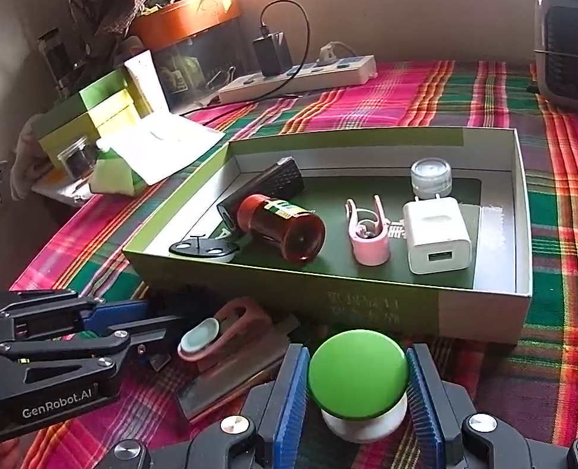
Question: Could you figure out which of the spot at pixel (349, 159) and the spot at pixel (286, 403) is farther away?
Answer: The spot at pixel (349, 159)

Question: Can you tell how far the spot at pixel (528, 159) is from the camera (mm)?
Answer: Roughly 236mm

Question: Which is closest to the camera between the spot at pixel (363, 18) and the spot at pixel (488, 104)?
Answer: The spot at pixel (488, 104)

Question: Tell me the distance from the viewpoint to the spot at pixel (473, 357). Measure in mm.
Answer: Roughly 139mm

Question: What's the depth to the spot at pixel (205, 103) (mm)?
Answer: Roughly 651mm

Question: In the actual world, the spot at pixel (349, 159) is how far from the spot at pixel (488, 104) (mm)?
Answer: Roughly 182mm

